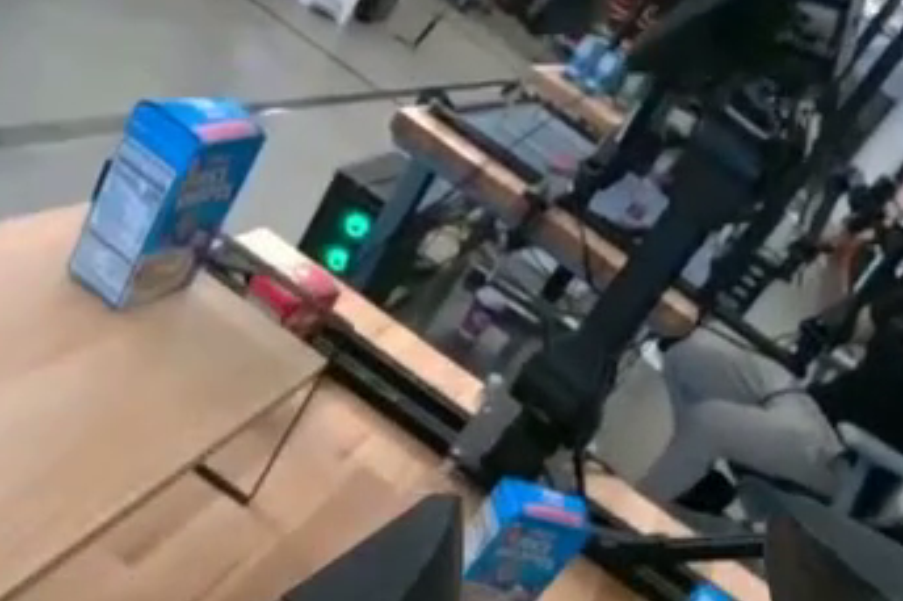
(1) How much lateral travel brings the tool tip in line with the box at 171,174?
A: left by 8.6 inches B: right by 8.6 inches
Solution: A
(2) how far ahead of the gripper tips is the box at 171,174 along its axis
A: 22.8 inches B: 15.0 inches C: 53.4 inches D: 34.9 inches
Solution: B
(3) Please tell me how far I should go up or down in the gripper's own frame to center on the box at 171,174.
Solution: up by 0.3 inches
